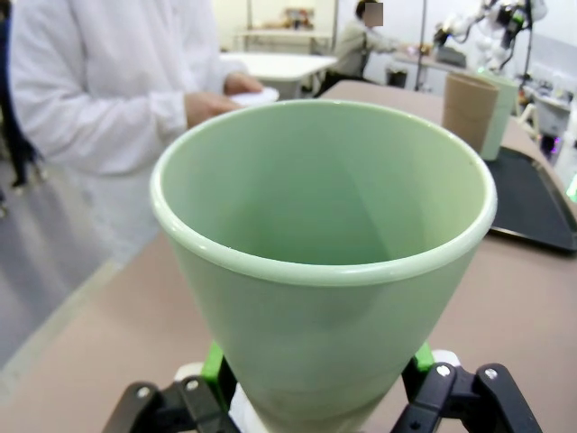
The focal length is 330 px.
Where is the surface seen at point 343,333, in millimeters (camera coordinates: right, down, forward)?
(12, 22, 62)

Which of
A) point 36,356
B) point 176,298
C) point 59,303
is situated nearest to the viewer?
point 176,298

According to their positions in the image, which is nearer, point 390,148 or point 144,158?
point 390,148

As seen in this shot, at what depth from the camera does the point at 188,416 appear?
0.278 feet

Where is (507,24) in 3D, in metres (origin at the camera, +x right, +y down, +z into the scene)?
(0.599, -0.529, 0.605)

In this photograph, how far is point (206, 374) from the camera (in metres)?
0.101

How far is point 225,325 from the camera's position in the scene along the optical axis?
0.237 ft

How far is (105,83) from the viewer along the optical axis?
43.6 cm

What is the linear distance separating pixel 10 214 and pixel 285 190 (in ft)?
8.690

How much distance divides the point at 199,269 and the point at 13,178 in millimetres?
3332

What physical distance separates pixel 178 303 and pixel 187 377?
18.4cm

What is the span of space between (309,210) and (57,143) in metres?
0.475

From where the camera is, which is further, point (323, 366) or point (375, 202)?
point (375, 202)

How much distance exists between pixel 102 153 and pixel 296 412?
1.617 ft

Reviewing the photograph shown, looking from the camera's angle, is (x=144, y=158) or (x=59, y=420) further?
(x=144, y=158)

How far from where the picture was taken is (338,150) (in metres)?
0.117

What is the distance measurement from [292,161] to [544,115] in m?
2.607

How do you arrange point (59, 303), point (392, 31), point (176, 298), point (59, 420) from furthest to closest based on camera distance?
point (392, 31) > point (59, 303) > point (176, 298) > point (59, 420)

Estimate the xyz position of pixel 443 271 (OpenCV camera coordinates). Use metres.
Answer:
(0.030, 0.009, 0.056)

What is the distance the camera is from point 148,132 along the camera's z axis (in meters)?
0.470

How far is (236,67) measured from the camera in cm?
60.9

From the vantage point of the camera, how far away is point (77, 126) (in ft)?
1.371

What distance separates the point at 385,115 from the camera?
10.3cm
